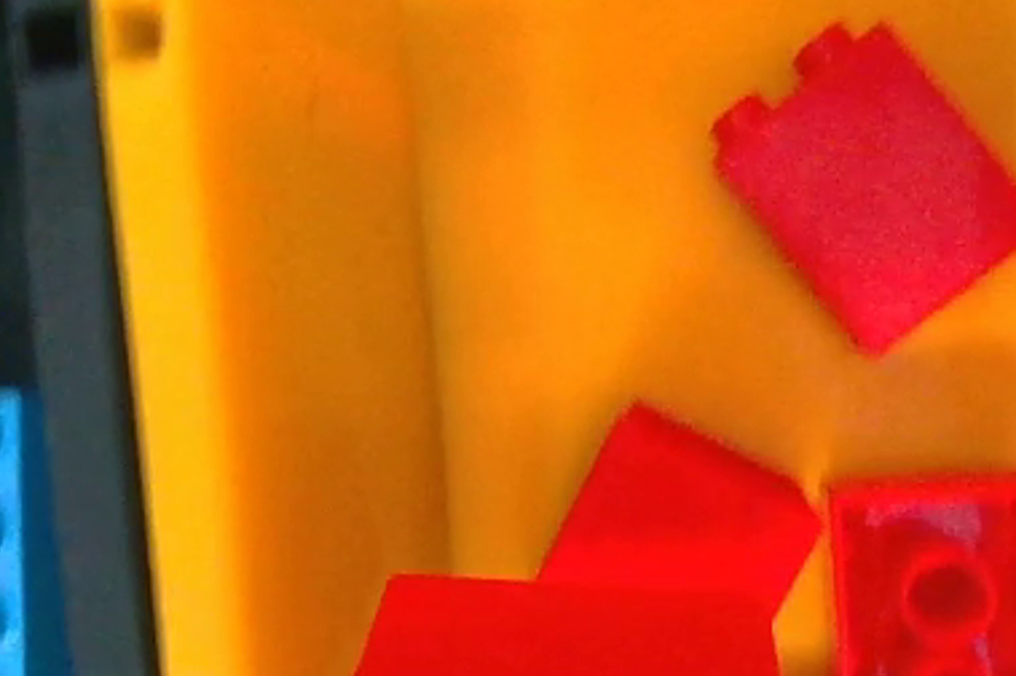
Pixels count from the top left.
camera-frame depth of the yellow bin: 17.1cm
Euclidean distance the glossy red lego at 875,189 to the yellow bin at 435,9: 7.6cm
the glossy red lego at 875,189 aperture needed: 3.1cm
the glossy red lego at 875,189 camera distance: 15.1cm
